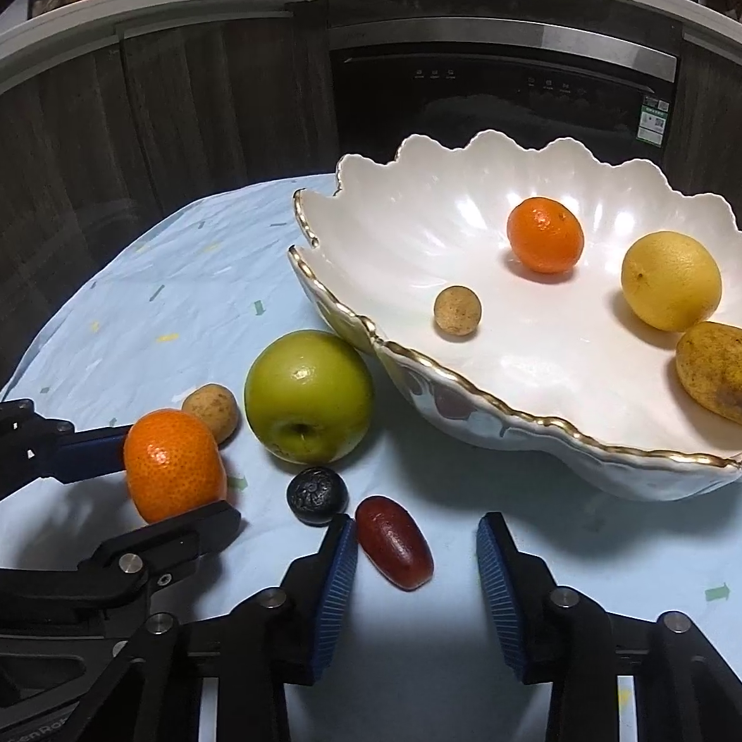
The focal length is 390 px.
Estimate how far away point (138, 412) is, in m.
0.165
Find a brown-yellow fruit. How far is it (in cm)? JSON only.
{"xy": [737, 381], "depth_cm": 10.8}
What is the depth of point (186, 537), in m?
0.101
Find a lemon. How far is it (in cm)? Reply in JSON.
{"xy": [670, 280], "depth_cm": 14.6}
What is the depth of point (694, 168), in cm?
41.5
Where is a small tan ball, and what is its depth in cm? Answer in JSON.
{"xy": [458, 311], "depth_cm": 16.5}
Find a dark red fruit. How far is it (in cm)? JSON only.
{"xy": [393, 549], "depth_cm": 11.4}
